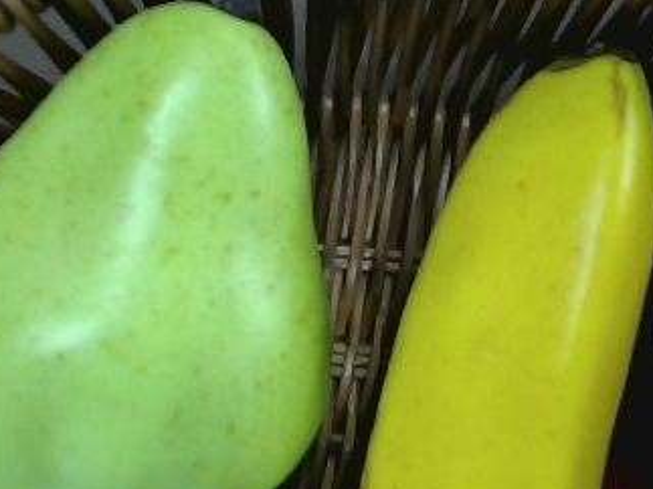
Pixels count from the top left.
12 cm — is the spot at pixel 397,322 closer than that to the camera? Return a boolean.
False

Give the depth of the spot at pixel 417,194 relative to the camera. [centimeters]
About 18.7 cm.

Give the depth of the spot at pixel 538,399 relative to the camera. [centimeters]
About 12.9 cm.

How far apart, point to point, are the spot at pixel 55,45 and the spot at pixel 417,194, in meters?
About 0.074 m.

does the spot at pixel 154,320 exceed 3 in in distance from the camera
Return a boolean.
True

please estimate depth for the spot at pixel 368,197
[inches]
About 7.4 in.

